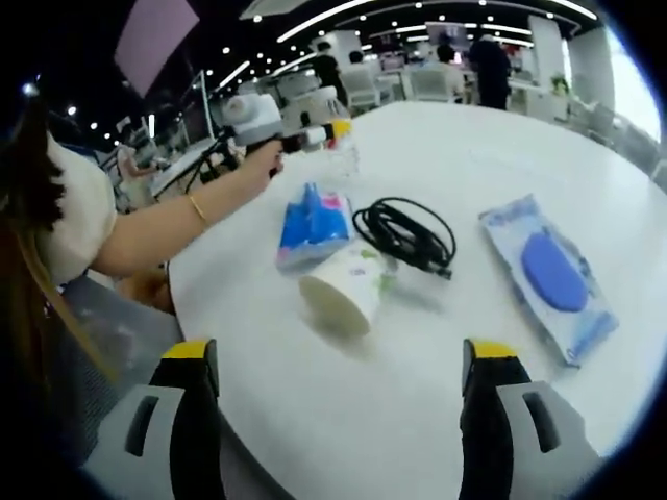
Between the spot at (163,345) and the spot at (281,97), how much farther out is the latter?
a. 224 cm b. 665 cm c. 385 cm d. 1146 cm
c
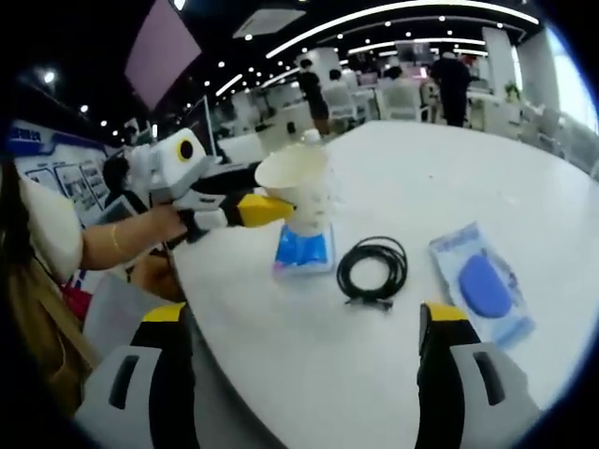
Between the spot at (276,174) and the spot at (341,92), how much farther out is the latter?
a. 125 cm b. 71 cm c. 221 cm
c
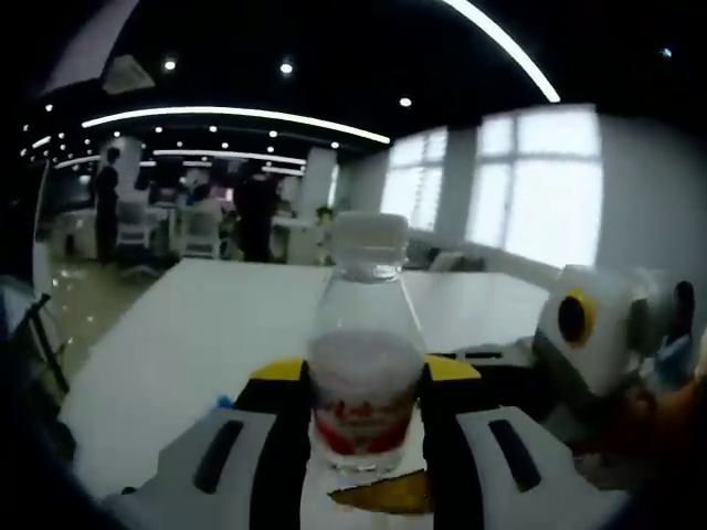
Between the spot at (410,266) and the spot at (192,126), how much farther out is the latter?
a. 73 cm b. 346 cm c. 33 cm d. 159 cm
a
